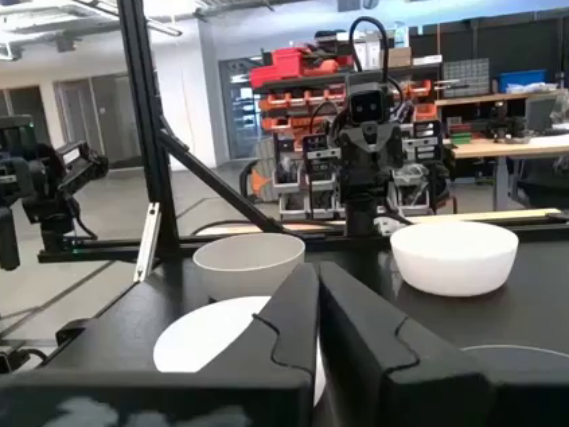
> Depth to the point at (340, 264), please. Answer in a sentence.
The range from the camera to the point at (340, 264) is 736 mm.
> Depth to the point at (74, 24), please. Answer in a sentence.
The range from the camera to the point at (74, 24) is 5061 mm.
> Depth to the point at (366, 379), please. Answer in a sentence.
The range from the camera to the point at (366, 379) is 68 mm.
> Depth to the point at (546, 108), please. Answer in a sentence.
The range from the camera to the point at (546, 108) is 2879 mm.
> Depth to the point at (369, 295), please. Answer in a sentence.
The range from the camera to the point at (369, 295) is 85 mm.
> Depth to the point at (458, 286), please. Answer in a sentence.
The range from the camera to the point at (458, 286) is 569 mm.
